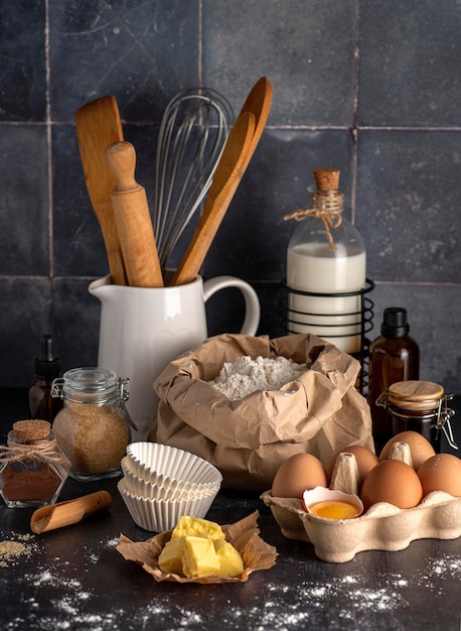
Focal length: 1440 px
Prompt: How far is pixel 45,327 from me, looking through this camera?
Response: 1.445 metres

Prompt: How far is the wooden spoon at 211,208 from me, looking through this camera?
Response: 1.284 metres

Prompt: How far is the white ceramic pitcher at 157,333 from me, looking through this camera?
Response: 1.281 metres

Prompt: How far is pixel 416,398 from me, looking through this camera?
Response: 1.215 metres

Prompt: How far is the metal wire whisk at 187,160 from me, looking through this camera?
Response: 1.400 metres

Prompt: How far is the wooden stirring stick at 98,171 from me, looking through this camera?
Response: 1.313 metres

